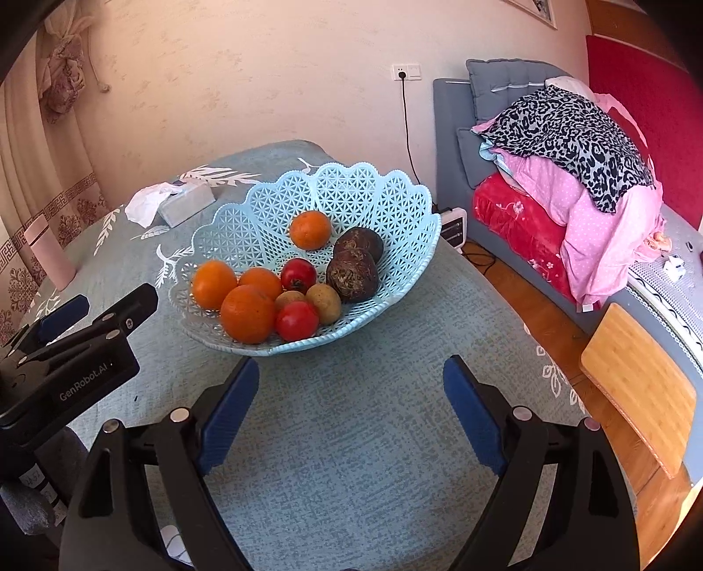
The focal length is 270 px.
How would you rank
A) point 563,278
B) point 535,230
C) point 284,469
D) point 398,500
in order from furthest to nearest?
1. point 535,230
2. point 563,278
3. point 284,469
4. point 398,500

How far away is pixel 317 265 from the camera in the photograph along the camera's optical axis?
239 millimetres

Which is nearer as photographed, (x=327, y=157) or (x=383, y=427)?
(x=383, y=427)

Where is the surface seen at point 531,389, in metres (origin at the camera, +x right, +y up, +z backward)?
(0.113, -0.062, -0.131)

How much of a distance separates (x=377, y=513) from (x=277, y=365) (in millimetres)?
115

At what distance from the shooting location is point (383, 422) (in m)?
0.13

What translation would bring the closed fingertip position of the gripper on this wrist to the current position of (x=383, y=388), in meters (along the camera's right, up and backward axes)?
(0.019, -0.021, -0.019)

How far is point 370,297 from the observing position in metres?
0.19

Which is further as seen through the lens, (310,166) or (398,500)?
(310,166)

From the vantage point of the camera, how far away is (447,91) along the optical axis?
3.473 ft

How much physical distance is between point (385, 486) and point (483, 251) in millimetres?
1432

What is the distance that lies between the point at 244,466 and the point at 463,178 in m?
1.50

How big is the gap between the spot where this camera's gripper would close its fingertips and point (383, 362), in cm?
3.9

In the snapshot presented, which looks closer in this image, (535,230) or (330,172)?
(330,172)

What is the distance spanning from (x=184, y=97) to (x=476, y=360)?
1.25 metres

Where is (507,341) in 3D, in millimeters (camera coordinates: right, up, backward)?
(105, -35, -155)

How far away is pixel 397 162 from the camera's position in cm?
132.5

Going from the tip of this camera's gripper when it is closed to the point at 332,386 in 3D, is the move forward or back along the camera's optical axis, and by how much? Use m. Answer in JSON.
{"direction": "forward", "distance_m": 0.028}

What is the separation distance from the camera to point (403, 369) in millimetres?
155

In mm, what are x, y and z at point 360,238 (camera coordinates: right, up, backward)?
(10, 40, -210)

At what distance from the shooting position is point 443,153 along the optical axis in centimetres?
130.4

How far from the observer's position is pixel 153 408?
0.15 m

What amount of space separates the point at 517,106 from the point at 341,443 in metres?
1.57

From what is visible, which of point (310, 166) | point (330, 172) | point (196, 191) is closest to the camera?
point (330, 172)

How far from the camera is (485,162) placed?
112.7cm

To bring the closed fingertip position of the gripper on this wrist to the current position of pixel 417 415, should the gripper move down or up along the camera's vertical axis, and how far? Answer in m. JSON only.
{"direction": "down", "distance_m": 0.032}

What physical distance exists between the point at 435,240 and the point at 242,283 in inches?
5.52
